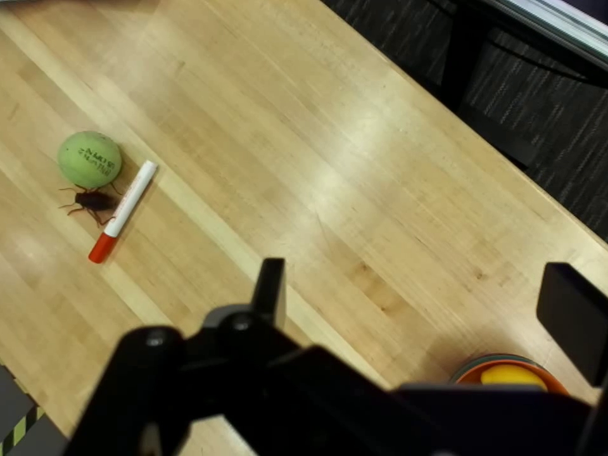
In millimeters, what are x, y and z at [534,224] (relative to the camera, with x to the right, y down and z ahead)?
(239, -4, 467)

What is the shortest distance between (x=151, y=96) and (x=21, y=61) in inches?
7.40

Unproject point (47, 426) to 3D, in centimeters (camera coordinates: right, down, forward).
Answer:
(-91.2, 70.9, 171.3)

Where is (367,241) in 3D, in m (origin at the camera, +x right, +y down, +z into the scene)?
(0.070, 0.015, 0.507)

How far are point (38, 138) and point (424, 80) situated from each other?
1.144 m

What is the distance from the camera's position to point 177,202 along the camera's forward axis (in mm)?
559

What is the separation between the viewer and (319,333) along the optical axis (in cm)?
51.8

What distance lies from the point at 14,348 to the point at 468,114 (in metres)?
1.247

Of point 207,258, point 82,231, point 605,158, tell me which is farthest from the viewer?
point 605,158

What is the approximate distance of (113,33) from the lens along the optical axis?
0.581 metres

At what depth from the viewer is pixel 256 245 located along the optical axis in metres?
0.536

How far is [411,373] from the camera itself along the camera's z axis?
495mm

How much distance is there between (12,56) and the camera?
0.614m

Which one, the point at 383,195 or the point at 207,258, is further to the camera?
the point at 207,258

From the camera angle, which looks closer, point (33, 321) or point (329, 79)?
point (329, 79)

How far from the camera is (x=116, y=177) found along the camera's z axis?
0.576 metres

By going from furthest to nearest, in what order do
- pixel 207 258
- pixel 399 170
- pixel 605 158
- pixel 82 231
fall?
pixel 605 158
pixel 82 231
pixel 207 258
pixel 399 170

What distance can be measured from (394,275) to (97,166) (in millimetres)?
347

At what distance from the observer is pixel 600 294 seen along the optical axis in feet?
0.421

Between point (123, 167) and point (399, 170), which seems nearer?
point (399, 170)

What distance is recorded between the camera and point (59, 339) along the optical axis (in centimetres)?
59.2

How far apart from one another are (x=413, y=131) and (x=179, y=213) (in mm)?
286

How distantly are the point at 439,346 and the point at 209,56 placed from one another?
0.420 metres
